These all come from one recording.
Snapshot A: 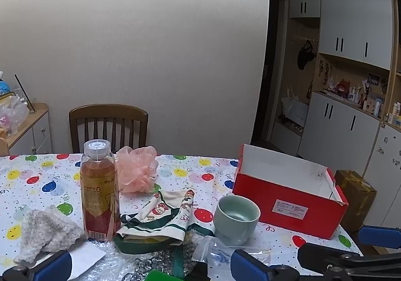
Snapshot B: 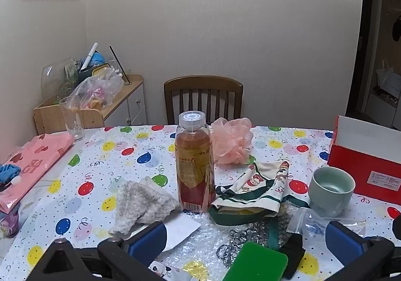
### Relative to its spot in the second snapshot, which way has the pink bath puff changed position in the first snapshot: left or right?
left

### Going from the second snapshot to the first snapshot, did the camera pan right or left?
right

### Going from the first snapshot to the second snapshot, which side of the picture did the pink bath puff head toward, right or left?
right

